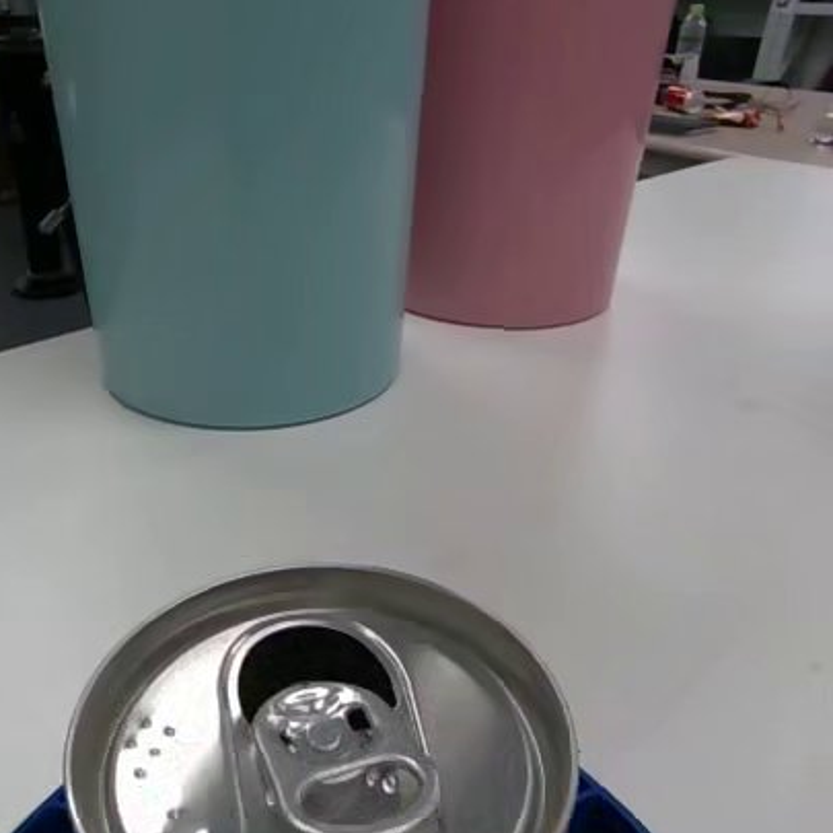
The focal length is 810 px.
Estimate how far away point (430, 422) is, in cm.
36.0
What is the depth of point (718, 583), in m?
0.265
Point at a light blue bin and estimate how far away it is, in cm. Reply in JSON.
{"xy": [237, 75], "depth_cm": 27.1}
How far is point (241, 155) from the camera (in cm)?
28.6
